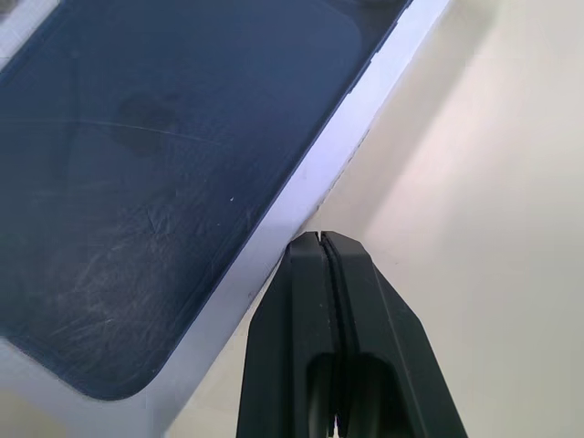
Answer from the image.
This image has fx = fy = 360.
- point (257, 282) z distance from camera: 90 mm.
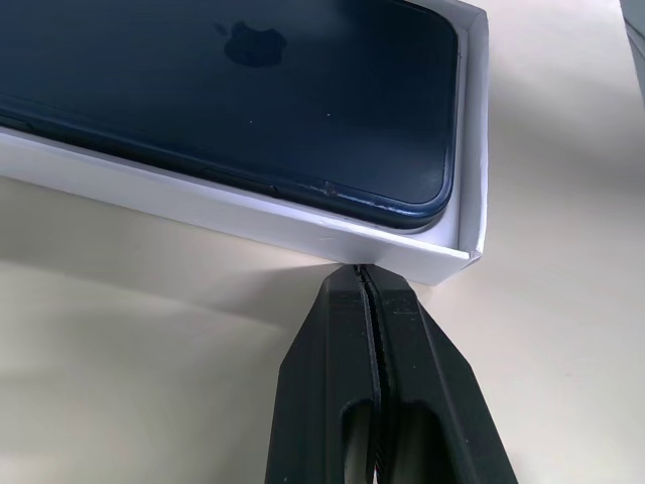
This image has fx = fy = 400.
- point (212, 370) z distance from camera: 88 mm.
